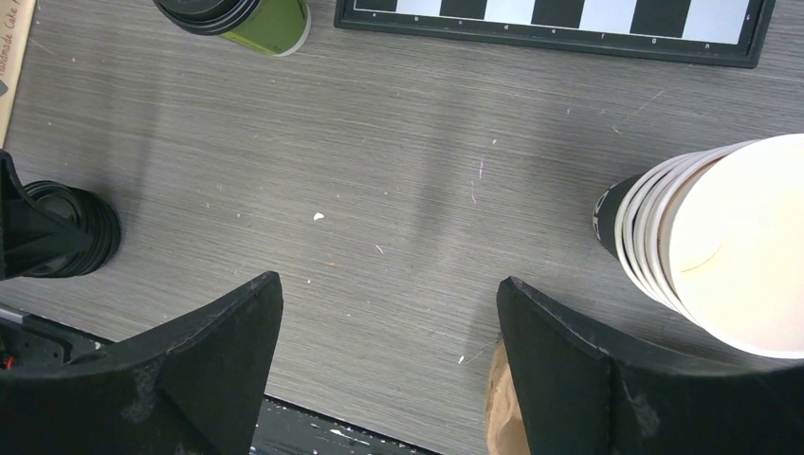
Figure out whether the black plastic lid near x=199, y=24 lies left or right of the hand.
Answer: Left.
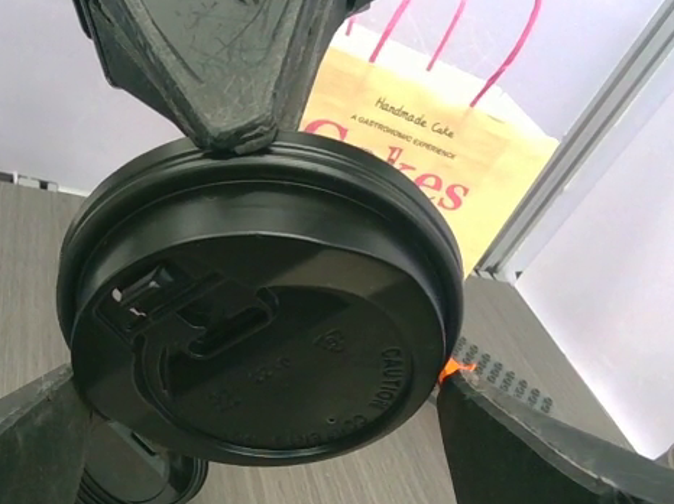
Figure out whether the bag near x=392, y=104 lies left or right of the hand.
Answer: Right.
